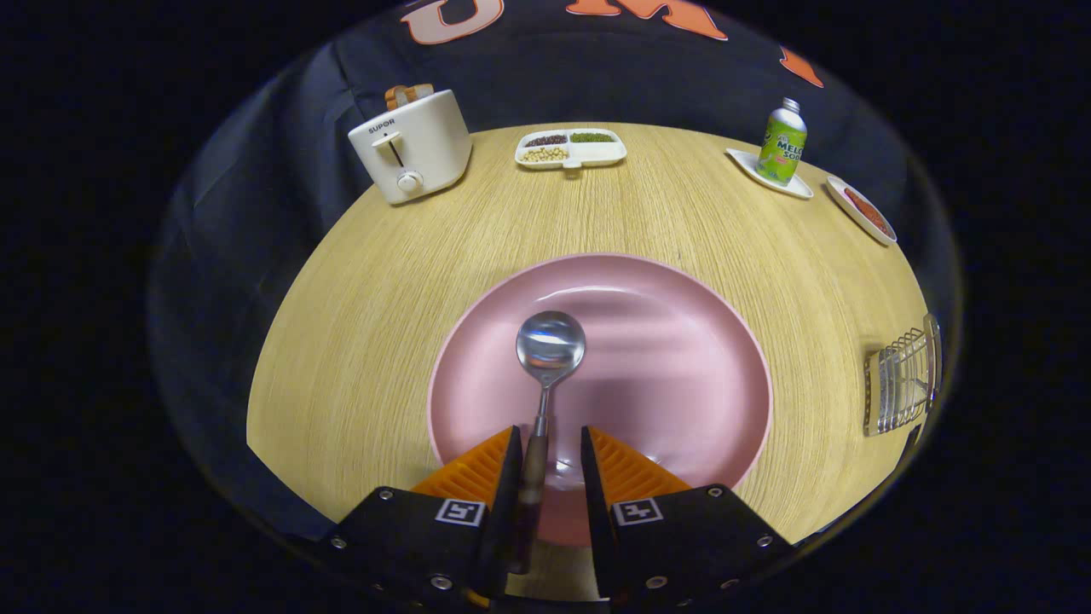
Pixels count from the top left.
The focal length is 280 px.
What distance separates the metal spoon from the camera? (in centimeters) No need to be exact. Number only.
17
